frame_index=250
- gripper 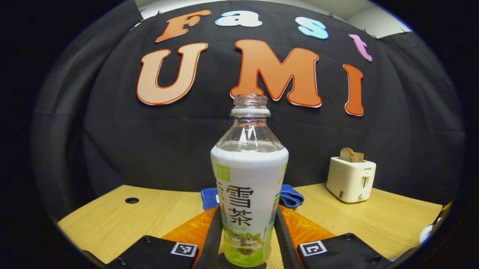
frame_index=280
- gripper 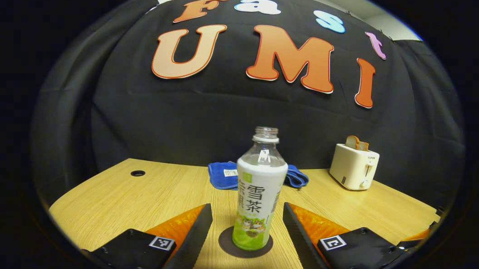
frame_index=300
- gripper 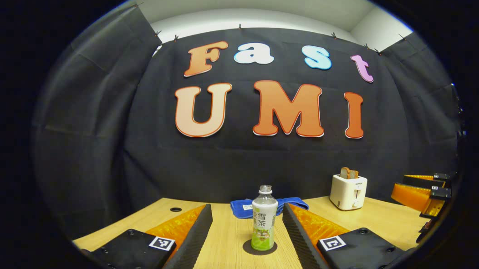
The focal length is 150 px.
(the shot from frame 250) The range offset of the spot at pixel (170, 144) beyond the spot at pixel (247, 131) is 12.4 in.
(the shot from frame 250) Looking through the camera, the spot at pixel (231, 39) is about 15.5 in away.
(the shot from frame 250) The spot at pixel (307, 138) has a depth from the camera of 17.4 in.
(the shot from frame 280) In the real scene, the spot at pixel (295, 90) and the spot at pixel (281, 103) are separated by 2.7 in, point to point.
